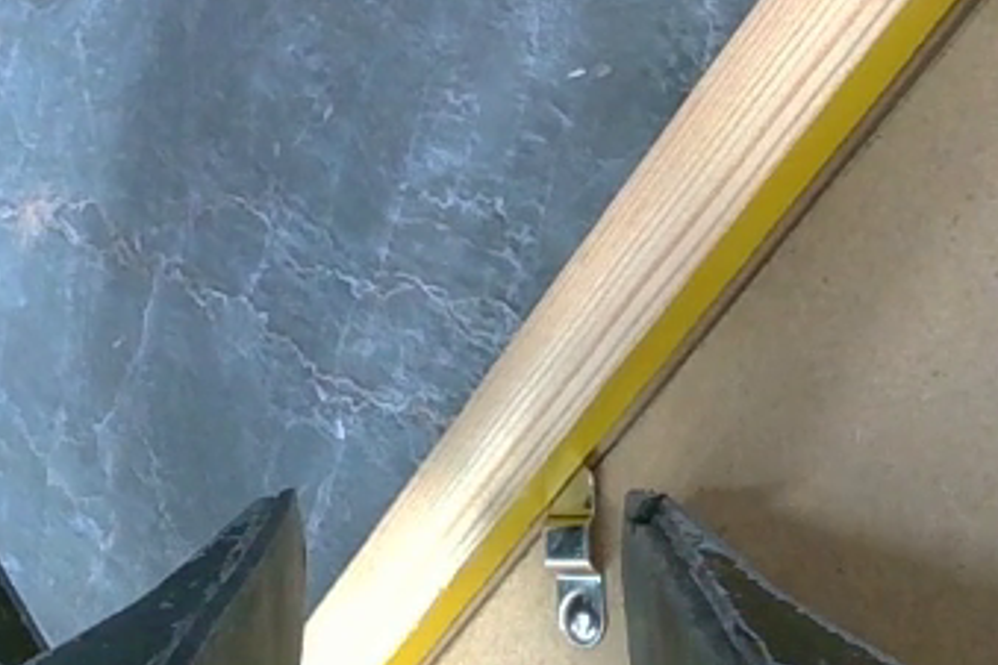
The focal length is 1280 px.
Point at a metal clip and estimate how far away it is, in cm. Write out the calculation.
Position in the image: (572, 507)
Endpoints: (566, 486), (583, 647)
Span in pixels = sqrt((583 - 566)**2 + (647 - 486)**2) = 162 px
Physical span ~ 2.1 cm
Distance = focal length * physical span / span in pixels = 1280 * 2.1 / 162 = 16.6 cm
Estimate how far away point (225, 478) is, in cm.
24.0
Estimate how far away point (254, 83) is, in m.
0.239
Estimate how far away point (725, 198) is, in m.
0.139
